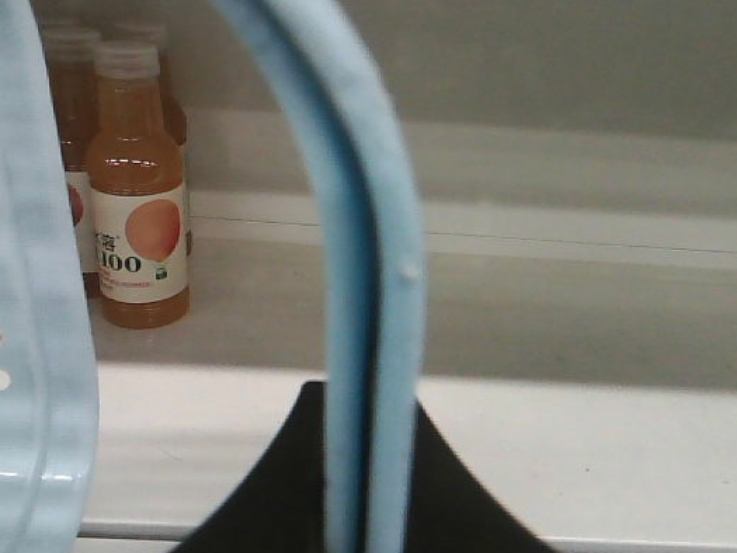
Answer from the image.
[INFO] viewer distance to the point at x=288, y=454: 9.3 cm
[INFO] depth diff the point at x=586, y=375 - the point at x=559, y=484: 9.6 cm
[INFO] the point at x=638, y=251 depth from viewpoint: 65.9 cm
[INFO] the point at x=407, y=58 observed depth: 56.8 cm
